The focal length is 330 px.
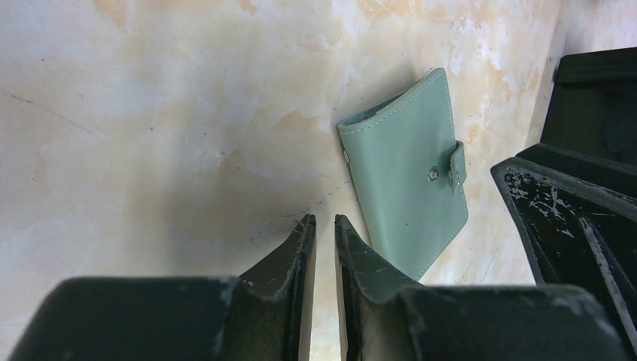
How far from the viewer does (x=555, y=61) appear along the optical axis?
31.3 cm

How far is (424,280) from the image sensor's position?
0.750ft

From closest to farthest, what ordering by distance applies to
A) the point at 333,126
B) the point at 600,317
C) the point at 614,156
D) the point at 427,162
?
the point at 600,317 < the point at 333,126 < the point at 427,162 < the point at 614,156

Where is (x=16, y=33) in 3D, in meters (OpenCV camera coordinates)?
(-0.078, -0.037, 0.082)

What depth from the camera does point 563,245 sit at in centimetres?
12.4

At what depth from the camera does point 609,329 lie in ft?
0.100

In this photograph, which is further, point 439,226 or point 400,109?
point 439,226

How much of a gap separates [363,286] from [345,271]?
1.9cm

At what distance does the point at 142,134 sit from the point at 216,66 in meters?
0.034

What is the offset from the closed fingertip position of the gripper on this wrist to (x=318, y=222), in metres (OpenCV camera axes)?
(-0.002, 0.001, 0.008)

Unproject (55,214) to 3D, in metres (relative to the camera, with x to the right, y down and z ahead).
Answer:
(-0.078, 0.010, 0.093)

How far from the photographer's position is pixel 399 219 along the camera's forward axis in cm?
17.1

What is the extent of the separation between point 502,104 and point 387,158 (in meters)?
0.161

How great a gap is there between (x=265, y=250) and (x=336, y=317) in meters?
0.066

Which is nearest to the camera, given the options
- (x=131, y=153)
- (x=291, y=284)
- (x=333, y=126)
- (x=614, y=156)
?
(x=291, y=284)

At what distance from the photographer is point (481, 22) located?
21.8cm

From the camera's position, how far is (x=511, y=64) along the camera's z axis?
257mm

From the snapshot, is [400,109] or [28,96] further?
[400,109]

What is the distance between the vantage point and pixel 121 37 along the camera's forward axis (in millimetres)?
96

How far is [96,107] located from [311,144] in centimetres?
8.1

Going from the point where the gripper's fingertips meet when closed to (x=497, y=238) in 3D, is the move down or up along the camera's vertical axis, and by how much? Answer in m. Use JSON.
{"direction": "down", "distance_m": 0.034}

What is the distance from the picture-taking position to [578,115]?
0.304m

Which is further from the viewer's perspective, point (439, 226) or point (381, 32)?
point (439, 226)

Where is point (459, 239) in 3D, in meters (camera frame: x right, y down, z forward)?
(0.105, 0.046, 0.250)

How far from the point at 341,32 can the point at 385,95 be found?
4.1cm

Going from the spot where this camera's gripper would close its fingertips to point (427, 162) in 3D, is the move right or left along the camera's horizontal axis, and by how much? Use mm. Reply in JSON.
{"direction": "right", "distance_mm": 56}

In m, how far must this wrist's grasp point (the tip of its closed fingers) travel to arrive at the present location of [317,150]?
0.033
